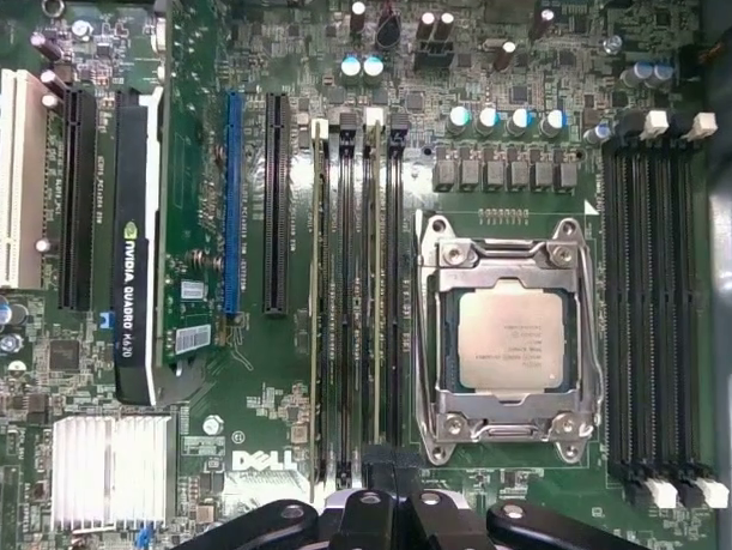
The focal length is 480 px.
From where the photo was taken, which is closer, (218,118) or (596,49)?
(218,118)

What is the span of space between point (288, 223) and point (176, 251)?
0.223 feet

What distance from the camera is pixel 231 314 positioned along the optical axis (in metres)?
0.194

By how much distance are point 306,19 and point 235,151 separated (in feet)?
0.217

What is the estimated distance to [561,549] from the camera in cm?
9.9

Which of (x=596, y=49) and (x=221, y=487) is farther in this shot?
(x=596, y=49)

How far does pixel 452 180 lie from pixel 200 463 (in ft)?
0.510

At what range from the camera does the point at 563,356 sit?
195 mm

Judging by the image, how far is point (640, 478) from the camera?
0.190 meters

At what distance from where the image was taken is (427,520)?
0.105 meters

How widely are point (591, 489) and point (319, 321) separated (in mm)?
134

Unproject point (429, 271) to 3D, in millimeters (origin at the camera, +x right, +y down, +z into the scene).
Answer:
(26, -1, 199)

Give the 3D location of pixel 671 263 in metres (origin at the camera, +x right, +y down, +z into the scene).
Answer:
(0.132, -0.005, 0.205)

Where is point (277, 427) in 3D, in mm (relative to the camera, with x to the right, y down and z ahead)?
(-37, 63, 194)

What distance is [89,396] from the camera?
19.1 centimetres

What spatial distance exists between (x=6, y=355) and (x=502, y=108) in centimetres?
23.3

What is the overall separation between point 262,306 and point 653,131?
17.3 centimetres

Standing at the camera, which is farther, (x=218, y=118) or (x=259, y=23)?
(x=259, y=23)

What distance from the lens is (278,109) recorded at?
19.4 centimetres

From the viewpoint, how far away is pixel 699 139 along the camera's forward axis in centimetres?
19.7

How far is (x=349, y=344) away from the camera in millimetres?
195
